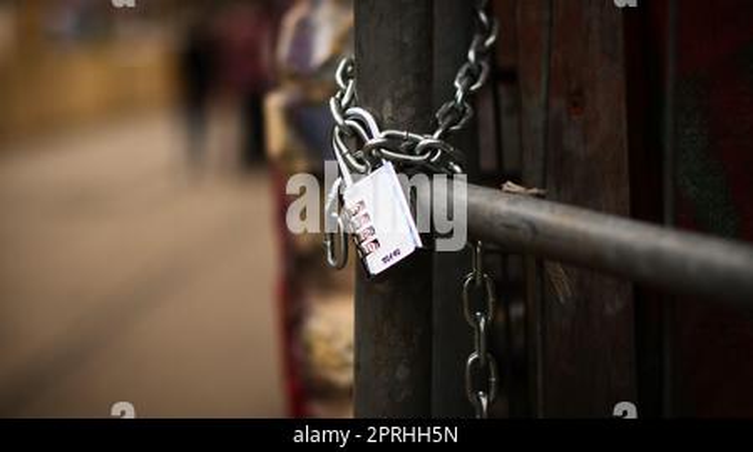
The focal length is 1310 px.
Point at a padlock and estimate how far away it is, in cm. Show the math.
Pixel: (379, 216)
Opposite edges: (338, 153), (392, 265)
Size in pixels = √((392 - 338)² + (265 - 153)²) = 124 px
Physical size ≈ 7.8 cm
Distance = focal length · physical size / size in pixels = 1310 · 7.8 / 124 = 82.4 cm
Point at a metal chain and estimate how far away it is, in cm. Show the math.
Pixel: (481, 335)
Opposite edges: (477, 241), (482, 417)
Size in pixels = √((482 - 477)² + (417 - 241)²) = 176 px
Physical size ≈ 11.5 cm
Distance = focal length · physical size / size in pixels = 1310 · 11.5 / 176 = 85.6 cm
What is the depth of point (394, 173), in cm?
82.2
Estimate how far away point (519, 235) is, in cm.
78.4
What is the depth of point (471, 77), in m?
0.898
